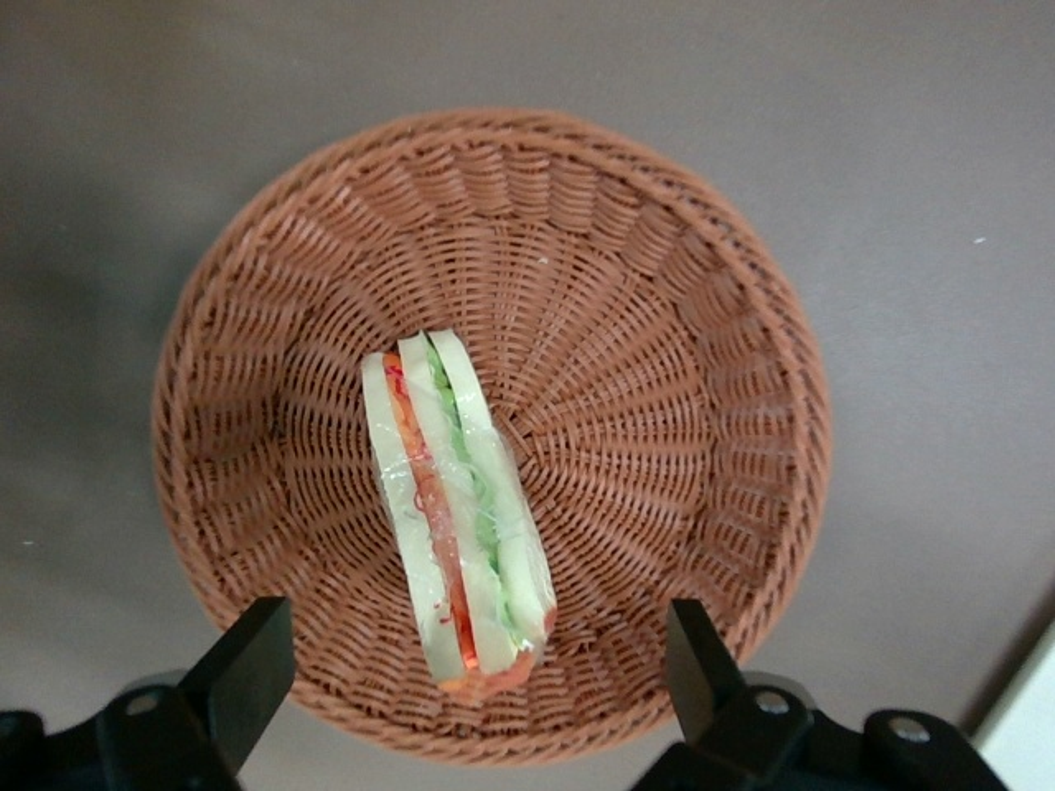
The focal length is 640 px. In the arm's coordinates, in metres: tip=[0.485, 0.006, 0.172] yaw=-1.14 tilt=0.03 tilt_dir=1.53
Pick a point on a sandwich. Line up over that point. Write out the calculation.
Sandwich: at (460, 503)
Where the gripper would land: (503, 513)
Offset right in the image ~ -0.017 m
Offset up in the image ~ 0.003 m
Image right, in the arm's axes = (cos(yaw), sin(yaw)) = (cos(-1.14), sin(-1.14)) = (0.418, -0.909)
Image up, in the arm's axes = (-sin(yaw), cos(yaw)) = (0.909, 0.418)
Move = offset right * image right + offset up * image up = -0.017 * (0.418, -0.909) + 0.003 * (0.909, 0.418) = (-0.004, 0.017) m
New position = tip + move = (0.485, 0.006) + (-0.004, 0.017) = (0.481, 0.023) m
Distance to move = sqrt((-0.004)**2 + 0.017**2) = 0.017 m
Lined up already (within 0.02 m)? 0.017 < 0.02, so yes
